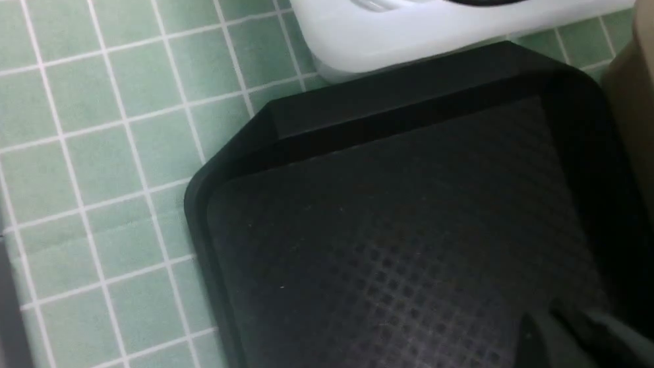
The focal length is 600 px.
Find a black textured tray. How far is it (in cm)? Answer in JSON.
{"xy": [415, 204], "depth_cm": 41.1}
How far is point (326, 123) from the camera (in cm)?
38.0
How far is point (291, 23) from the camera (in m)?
0.42
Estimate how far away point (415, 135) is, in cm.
41.7
